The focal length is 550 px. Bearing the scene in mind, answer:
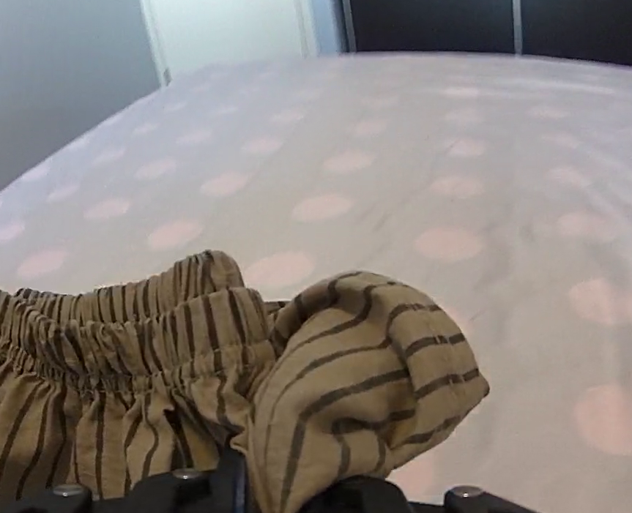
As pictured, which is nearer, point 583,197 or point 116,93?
point 583,197

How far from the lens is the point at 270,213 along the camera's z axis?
0.698 metres

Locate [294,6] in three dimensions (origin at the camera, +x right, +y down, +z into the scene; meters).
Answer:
(-0.081, -1.115, 2.265)

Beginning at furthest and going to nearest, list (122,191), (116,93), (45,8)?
(116,93), (45,8), (122,191)

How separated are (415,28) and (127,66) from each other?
1.312 meters

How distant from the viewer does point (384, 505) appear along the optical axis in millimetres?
83

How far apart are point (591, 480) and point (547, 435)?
0.049m

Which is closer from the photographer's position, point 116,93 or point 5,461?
point 5,461

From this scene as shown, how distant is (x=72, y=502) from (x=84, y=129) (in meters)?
2.369

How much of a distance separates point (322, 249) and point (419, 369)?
49.5cm

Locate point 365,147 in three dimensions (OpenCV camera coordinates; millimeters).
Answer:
(79, -173, 856)

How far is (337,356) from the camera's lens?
0.119 metres

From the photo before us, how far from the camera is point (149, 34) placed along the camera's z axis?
98.09 inches

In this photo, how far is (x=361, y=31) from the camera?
2288 mm

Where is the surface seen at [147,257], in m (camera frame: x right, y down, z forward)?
(-0.203, -0.002, 0.645)

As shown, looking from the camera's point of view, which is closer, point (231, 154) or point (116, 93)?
point (231, 154)

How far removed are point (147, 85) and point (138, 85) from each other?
0.218 feet

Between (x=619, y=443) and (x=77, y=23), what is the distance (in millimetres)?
2390

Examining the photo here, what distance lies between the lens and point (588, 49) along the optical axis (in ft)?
6.442

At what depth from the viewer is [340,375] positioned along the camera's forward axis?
114 mm

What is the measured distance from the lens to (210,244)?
0.651 meters

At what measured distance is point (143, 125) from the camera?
118.1 centimetres

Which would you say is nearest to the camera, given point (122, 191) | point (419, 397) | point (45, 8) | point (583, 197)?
point (419, 397)
